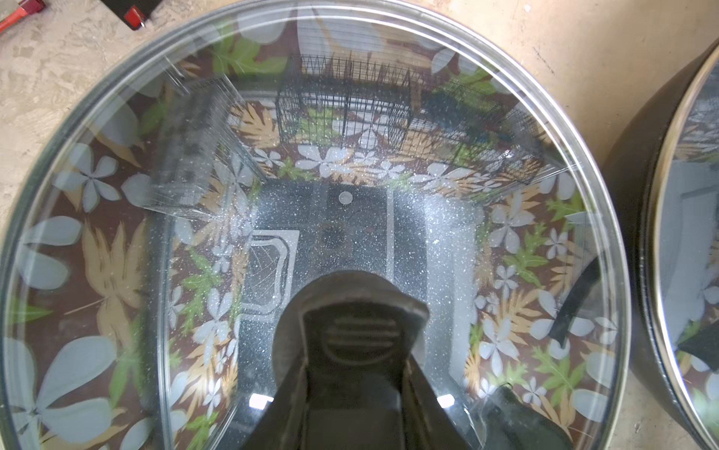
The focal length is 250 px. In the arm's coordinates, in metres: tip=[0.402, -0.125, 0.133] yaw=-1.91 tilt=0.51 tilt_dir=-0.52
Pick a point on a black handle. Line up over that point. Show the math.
Black handle: at (351, 311)
Spot straight below the gripper: (356, 364)
Gap right in the image ~ -0.004 m
Gap up in the image ~ 0.026 m
Image right, in the arm's axes = (cos(yaw), sin(yaw)) = (cos(-1.91), sin(-1.91)) = (-0.333, -0.943)
Image up, in the arm's axes = (-sin(yaw), cos(yaw)) = (0.943, -0.333)
Move = gap right * image right + gap up * image up = -0.004 * (-0.333, -0.943) + 0.026 * (0.943, -0.333) = (0.026, -0.005) m
New position = tip + move = (0.402, -0.125) + (0.026, -0.005) = (0.428, -0.130) m
Distance to move = sqrt(0.026**2 + (-0.005)**2) = 0.026 m
Already lined up (within 0.02 m)? 0.026 >= 0.02, so no
